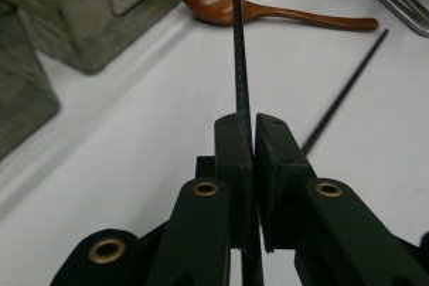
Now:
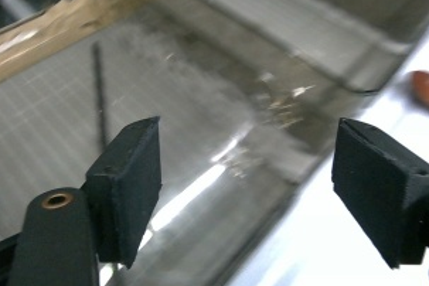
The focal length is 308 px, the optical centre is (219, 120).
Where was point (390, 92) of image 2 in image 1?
[172, 16]
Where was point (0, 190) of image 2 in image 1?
out of view
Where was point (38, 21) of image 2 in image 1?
out of view
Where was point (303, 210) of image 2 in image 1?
[65, 123]
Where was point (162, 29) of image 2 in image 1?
out of view
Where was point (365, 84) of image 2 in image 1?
[154, 13]
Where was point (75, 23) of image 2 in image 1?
out of view
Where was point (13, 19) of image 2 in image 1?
out of view
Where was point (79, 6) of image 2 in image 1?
out of view
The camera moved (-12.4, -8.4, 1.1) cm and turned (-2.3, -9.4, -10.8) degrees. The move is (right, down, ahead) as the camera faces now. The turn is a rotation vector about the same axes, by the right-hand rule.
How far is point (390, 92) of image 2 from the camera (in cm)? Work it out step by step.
Same point in image 1: (172, 16)
Lens distortion: small
Corrected for the turn = (172, 16) rotated by (2.3, 9.4, 10.8) degrees = (244, 0)
Disparity in x = 244 - 390 = -146 px
Pixels from centre = 244 - 219 = 25 px
Depth = (focal length · move right - pixels from centre · move ahead) / disparity = (308 · (-12.4) - 25 · 1.1) / (-146) = (-3819.2 - 27.5) / (-146) = -3846.7 / (-146) = 26.3 cm
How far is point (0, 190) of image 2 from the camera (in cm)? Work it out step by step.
Same point in image 1: out of view, so can't triangulate
Estimated depth ≈ 21.1 cm
